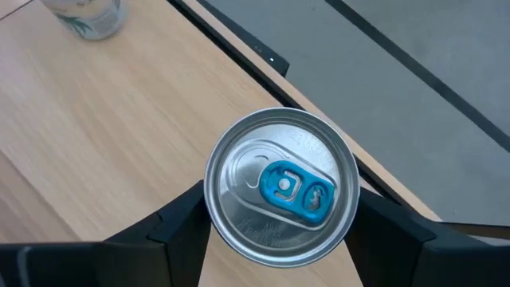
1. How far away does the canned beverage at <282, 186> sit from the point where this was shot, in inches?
3.5
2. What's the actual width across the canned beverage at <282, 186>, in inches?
2.1
